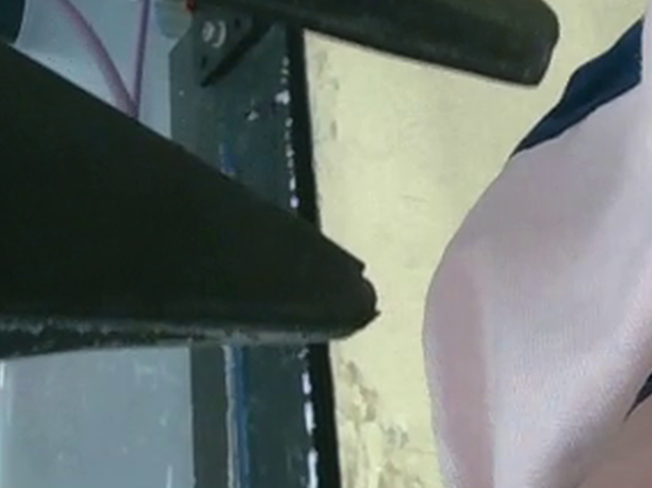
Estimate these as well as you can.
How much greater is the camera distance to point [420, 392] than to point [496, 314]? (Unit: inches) 9.1 inches
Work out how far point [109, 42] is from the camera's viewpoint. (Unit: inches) 27.7 inches
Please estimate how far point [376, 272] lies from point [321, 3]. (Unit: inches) 11.1 inches
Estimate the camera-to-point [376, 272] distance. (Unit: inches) 15.0 inches
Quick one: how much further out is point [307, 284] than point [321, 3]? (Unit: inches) 1.8 inches
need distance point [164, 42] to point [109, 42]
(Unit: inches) 4.5 inches
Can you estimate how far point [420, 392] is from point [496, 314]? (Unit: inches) 9.2 inches
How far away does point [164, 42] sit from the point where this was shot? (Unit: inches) 23.7 inches
